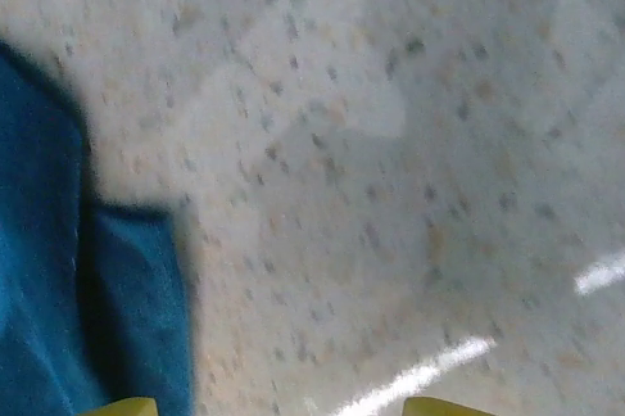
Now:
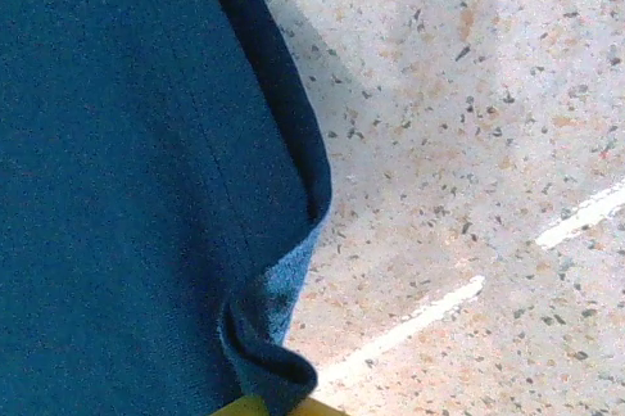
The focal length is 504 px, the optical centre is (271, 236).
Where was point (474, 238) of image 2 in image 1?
out of view
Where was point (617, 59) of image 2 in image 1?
out of view
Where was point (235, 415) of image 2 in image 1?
on the gripper
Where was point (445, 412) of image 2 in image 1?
out of view
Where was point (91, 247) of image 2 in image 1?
out of view
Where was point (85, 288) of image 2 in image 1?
out of view
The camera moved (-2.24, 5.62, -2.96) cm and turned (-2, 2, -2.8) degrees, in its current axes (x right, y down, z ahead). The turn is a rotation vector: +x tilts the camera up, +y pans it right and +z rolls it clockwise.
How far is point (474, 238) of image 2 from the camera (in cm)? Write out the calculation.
Match in image 1: out of view, so can't triangulate
Estimated depth ≈ 15.3 cm
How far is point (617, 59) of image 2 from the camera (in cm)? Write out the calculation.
Match in image 1: out of view, so can't triangulate
Estimated depth ≈ 12.6 cm
